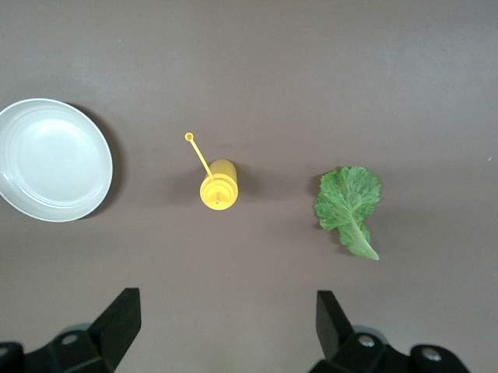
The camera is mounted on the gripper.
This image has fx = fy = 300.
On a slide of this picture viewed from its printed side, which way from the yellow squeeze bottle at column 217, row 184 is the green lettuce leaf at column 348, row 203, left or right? right
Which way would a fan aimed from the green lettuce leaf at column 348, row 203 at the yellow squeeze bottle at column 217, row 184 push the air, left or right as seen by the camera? left
